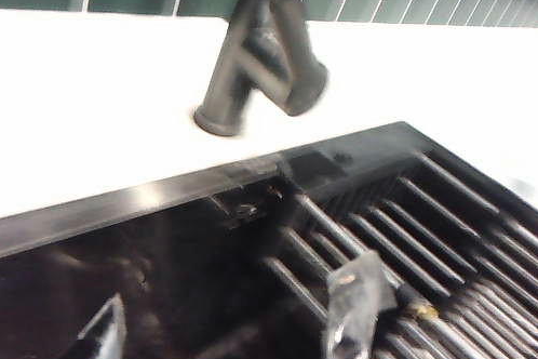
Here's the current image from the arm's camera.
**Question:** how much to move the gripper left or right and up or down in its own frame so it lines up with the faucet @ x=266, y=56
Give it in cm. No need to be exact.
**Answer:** 1 cm right, 4 cm down

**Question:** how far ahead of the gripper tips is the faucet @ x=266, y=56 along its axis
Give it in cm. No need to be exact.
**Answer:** 25 cm

